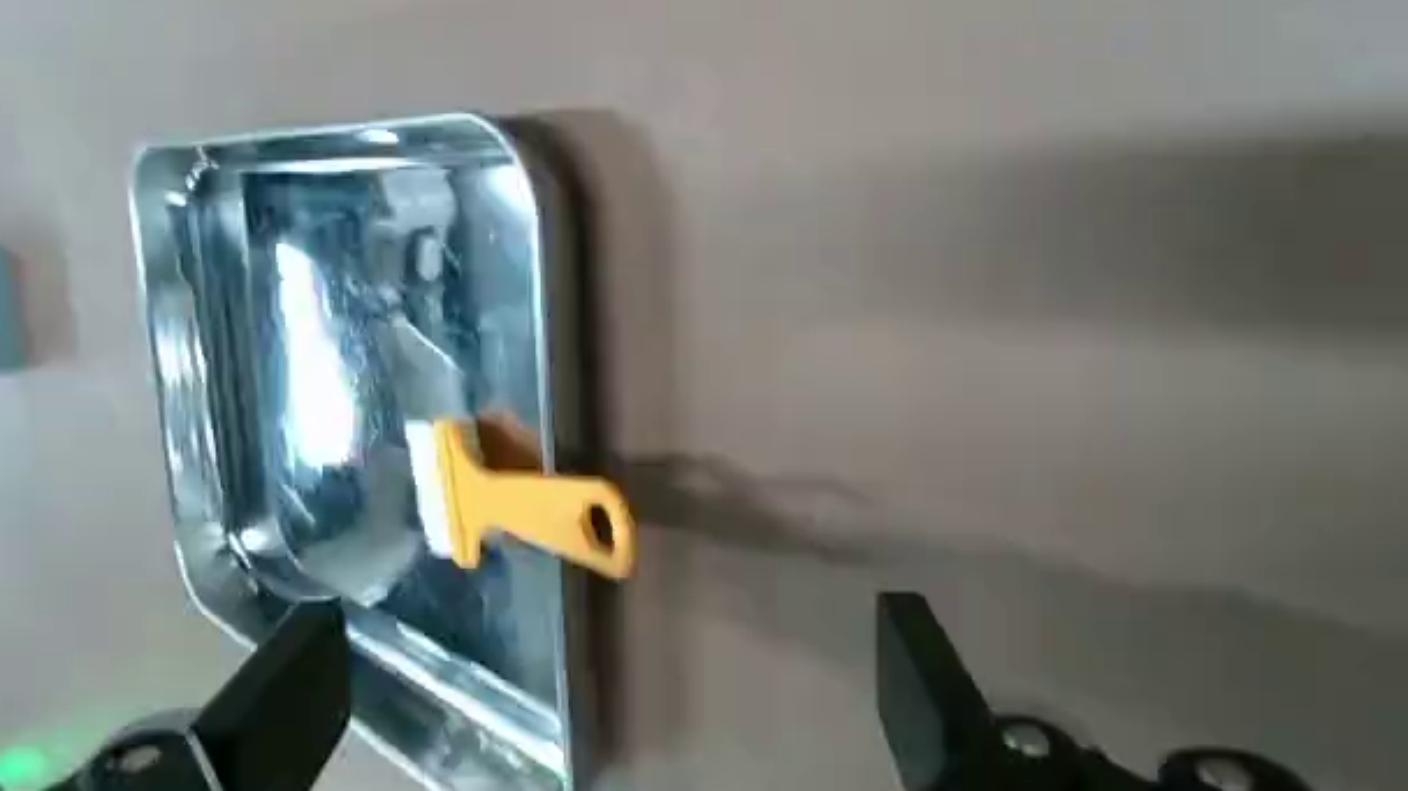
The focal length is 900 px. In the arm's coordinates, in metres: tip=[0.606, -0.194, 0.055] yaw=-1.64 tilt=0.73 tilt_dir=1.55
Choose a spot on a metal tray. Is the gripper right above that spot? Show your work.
Metal tray: pixel (311, 258)
Going straight down, the gripper lands at: (798, 506)
Error right in the image ~ -0.210 m
Error up in the image ~ 0.040 m
Image right, in the arm's axes = (cos(yaw), sin(yaw)) = (cos(-1.64), sin(-1.64)) = (-0.069, -0.998)
Image up, in the arm's axes = (-sin(yaw), cos(yaw)) = (0.998, -0.069)
Move = error right * image right + error up * image up = -0.210 * (-0.069, -0.998) + 0.040 * (0.998, -0.069) = (0.054, 0.207) m
New position = tip + move = (0.606, -0.194) + (0.054, 0.207) = (0.660, 0.013) m
Distance to move = sqrt(0.054**2 + 0.207**2) = 0.214 m
Lined up (within 0.02 m)? 0.214 >= 0.02, so no
